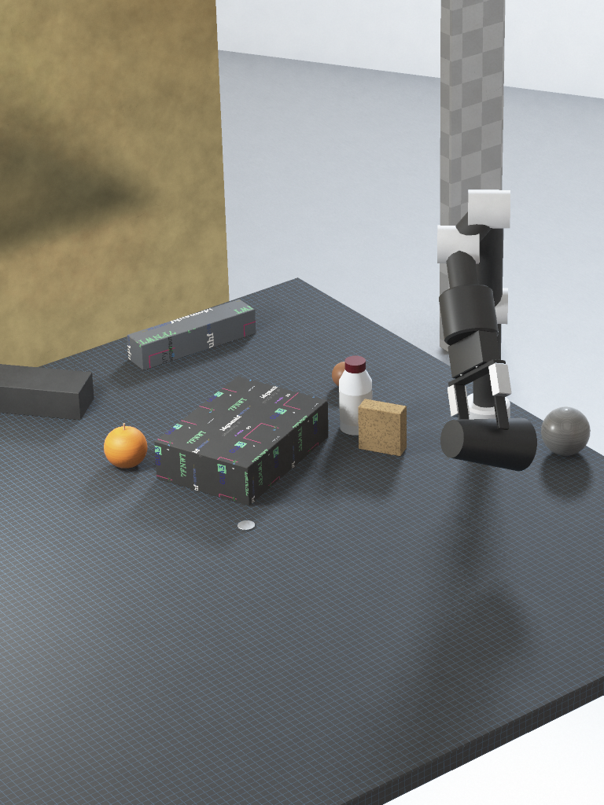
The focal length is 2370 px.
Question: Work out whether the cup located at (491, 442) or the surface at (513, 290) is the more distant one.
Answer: The surface at (513, 290)

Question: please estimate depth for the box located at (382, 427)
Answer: 335 cm

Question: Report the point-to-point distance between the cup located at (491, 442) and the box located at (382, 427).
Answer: 30 cm

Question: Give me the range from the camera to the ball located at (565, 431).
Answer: 331 cm

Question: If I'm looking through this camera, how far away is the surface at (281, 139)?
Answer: 640 cm

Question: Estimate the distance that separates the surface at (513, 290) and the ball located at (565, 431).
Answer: 228 cm

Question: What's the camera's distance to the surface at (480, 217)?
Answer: 316 cm

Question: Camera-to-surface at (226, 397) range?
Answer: 340 cm

